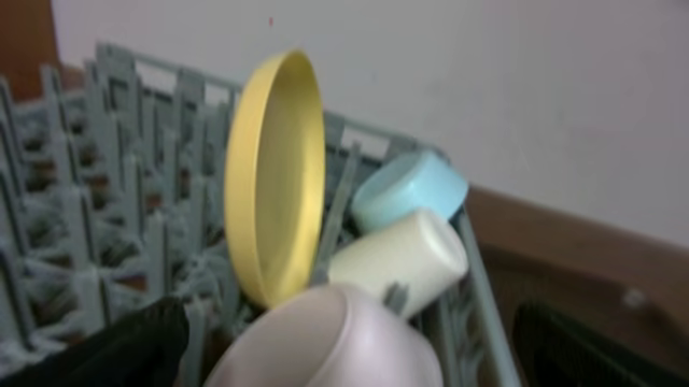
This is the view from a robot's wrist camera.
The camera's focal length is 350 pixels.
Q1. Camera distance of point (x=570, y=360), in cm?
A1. 7.2cm

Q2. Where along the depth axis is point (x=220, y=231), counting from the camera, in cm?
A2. 34.3cm

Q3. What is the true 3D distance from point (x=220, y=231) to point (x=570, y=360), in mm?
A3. 320mm

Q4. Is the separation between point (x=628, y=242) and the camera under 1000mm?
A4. yes

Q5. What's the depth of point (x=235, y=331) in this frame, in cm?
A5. 25.2cm

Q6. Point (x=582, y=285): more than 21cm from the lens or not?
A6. yes

